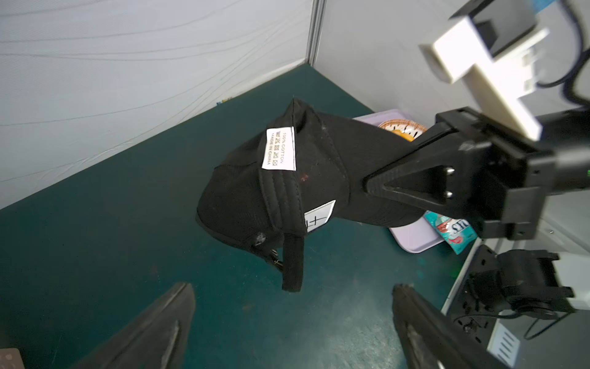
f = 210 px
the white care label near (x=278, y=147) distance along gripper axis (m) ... 0.075
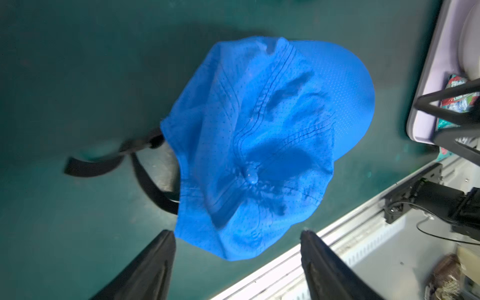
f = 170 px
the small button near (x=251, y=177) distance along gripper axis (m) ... 0.049
